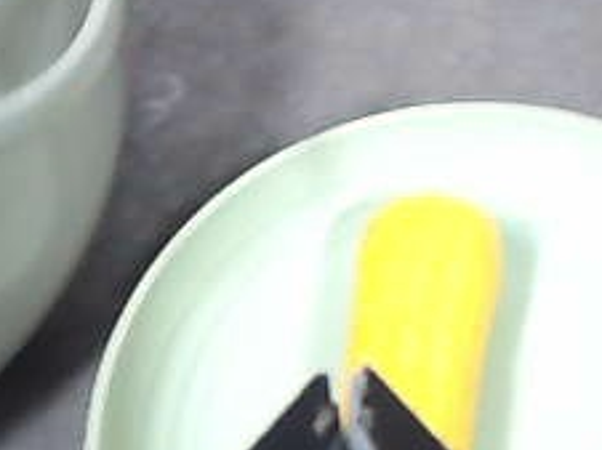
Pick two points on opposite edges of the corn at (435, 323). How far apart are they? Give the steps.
Physical span ≈ 3.7 cm
Edge pixels: (352, 309), (488, 332)
Span in pixels = sqrt((488 - 352)^2 + (332 - 309)^2) = 138 px
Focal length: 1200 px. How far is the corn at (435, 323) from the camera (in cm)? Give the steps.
Distance = focal length * physical span / span in pixels = 1200 * 3.7 / 138 = 32.2 cm
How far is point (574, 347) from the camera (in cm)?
34.0
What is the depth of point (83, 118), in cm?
32.1
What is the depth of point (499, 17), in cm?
42.1
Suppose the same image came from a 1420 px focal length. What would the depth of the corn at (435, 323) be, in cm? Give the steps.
Distance = focal length * physical span / span in pixels = 1420 * 3.7 / 138 = 38.1 cm
